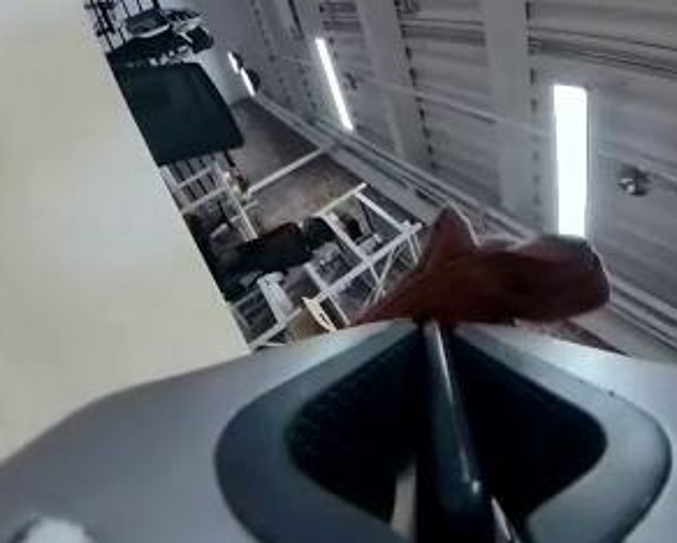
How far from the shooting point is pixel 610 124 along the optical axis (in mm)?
1719

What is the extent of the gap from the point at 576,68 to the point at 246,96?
4.66 metres

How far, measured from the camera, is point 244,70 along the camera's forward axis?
15.205 feet

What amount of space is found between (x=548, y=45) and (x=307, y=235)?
85.76 inches

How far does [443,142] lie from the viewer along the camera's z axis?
11.892 ft

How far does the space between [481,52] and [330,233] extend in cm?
194.0

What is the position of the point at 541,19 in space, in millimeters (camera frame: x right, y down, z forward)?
(1310, -1616, 1621)

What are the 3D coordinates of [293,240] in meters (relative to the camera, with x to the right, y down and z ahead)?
(-0.308, -0.205, 2.435)

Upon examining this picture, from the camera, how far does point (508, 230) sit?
9.705 feet

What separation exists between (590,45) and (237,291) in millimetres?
2878

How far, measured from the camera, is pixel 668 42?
1039 millimetres

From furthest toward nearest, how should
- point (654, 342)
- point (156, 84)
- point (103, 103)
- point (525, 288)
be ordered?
point (654, 342), point (156, 84), point (103, 103), point (525, 288)

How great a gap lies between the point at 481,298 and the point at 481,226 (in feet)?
11.23

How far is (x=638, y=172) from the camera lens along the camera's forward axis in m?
1.36

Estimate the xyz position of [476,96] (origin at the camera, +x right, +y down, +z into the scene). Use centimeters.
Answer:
(123.3, -156.4, 272.0)

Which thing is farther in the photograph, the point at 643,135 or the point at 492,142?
the point at 492,142

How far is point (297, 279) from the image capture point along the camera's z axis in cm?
390.2

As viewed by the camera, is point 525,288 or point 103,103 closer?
point 525,288

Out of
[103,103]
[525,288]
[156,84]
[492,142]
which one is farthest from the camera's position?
[492,142]

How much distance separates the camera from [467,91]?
2780 millimetres

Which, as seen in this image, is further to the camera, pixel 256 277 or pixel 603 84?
pixel 256 277

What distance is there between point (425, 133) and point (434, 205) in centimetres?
88.5

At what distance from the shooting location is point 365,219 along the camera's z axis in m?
3.76
